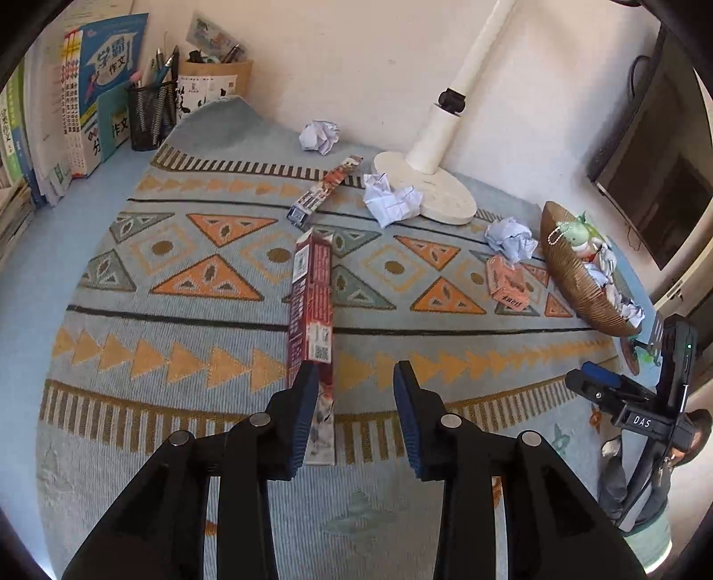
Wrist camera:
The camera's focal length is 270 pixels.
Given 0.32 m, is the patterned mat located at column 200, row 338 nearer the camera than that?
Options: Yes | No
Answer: Yes
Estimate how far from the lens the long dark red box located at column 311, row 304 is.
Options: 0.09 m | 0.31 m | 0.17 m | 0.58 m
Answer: 0.17 m
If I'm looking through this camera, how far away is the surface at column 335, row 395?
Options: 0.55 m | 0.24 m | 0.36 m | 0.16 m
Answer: 0.16 m
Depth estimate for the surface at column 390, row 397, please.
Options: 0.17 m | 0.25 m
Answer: 0.17 m
